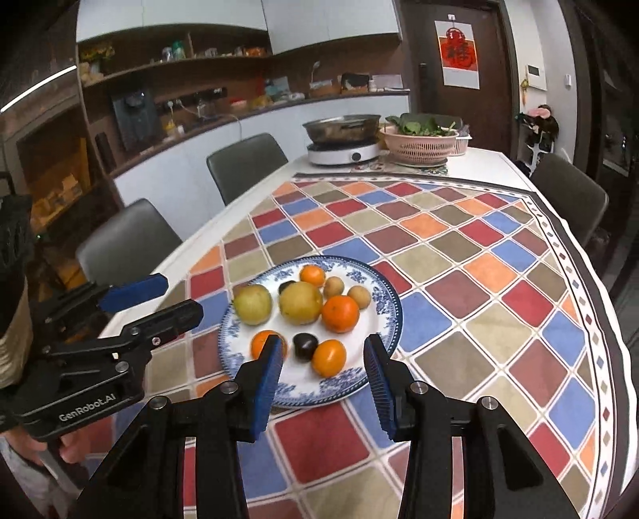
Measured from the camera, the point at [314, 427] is 7.6 in away.
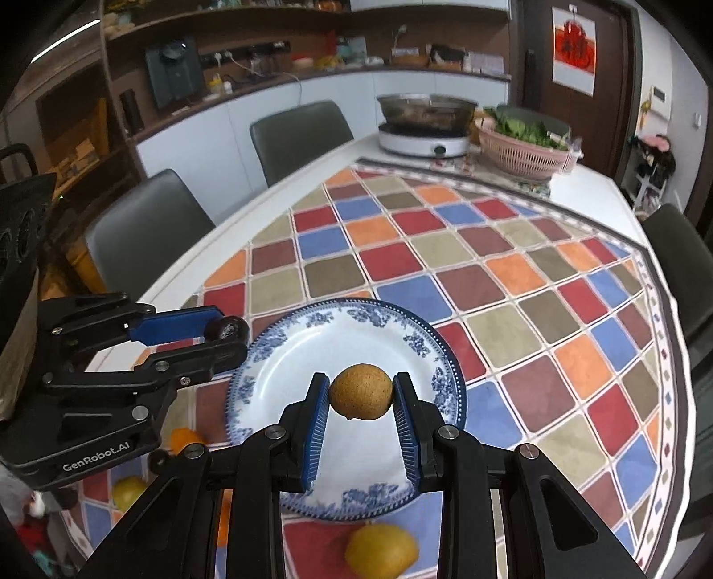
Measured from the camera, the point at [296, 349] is 10.7 in away.
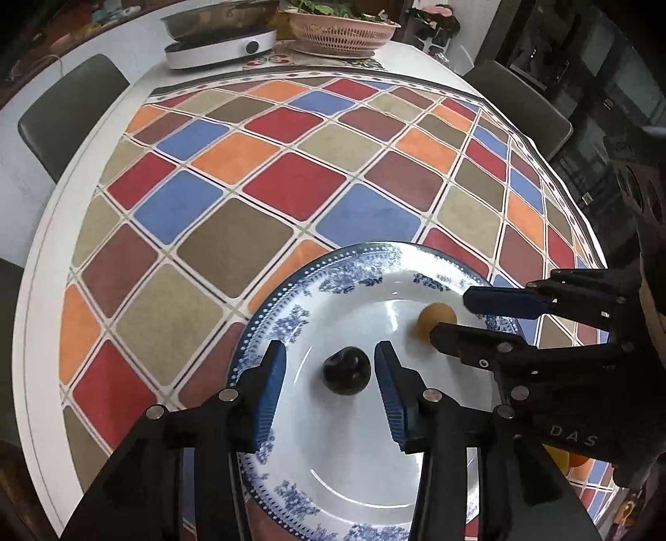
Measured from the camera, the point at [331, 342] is 6.0 in away.
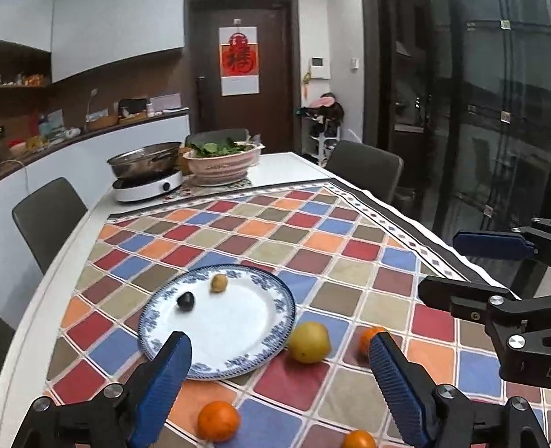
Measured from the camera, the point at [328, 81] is 89.7 in away.
